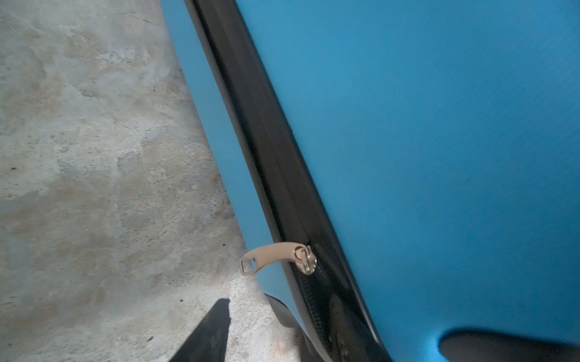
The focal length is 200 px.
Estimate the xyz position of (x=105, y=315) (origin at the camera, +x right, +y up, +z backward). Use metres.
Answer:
(-0.117, -0.077, -0.136)

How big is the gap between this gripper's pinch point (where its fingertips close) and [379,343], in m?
0.042

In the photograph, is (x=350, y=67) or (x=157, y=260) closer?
(x=350, y=67)

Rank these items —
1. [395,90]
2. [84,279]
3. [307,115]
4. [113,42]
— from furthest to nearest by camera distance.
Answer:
[113,42]
[84,279]
[307,115]
[395,90]

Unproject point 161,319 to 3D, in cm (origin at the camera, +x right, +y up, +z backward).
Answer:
(-8.7, -8.7, -14.8)

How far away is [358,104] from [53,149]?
20.9cm

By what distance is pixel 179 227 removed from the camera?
17.1cm

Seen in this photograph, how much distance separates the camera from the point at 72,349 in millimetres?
124

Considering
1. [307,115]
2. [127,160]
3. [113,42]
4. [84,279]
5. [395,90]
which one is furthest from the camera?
[113,42]

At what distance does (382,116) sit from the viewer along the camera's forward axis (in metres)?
0.063

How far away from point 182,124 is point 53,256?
131 mm

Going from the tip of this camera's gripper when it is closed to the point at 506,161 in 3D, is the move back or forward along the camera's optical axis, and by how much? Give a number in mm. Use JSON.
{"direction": "back", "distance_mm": 45}

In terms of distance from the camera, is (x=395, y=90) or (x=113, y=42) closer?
(x=395, y=90)

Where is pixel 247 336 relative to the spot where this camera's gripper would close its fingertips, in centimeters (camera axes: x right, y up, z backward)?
(-2.6, -6.2, -7.6)

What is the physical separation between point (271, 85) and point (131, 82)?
0.172 m

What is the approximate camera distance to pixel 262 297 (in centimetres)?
18.3

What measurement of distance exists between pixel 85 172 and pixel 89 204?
2.4cm

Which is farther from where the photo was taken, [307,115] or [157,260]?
[157,260]

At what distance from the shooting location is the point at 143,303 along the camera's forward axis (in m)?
0.146

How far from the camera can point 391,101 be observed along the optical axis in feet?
0.200

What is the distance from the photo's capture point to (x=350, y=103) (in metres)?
0.069

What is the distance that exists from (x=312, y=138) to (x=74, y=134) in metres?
0.190

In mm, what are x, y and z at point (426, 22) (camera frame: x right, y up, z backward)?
(37, 41, -52)

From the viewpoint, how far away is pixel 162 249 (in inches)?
6.35

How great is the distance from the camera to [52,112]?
0.508 feet

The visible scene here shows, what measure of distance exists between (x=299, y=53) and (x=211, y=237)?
150mm

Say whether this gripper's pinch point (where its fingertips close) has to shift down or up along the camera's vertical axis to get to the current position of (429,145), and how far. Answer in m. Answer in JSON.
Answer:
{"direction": "up", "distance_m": 0.063}
